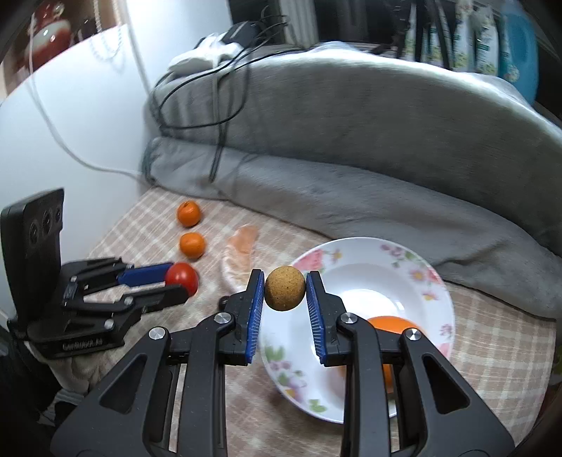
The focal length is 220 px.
> Depth to the plate located at x=436, y=281, please. Give it in mm. Format: JSON
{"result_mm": 165}
> Depth to the small brown fruit located at x=285, y=289, please. Give it in mm. Format: JSON
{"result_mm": 114}
> Depth to the spot at x=182, y=269, please. Give it in mm. Format: JSON
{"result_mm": 159}
> Depth to the spot at x=438, y=367, please. Give it in mm. Format: JSON
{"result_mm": 46}
> Depth to the spot at x=303, y=84, please. Give it in mm. Format: JSON
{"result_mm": 198}
> Depth to the spot at x=418, y=285, please. Give it in mm. Format: JSON
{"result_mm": 176}
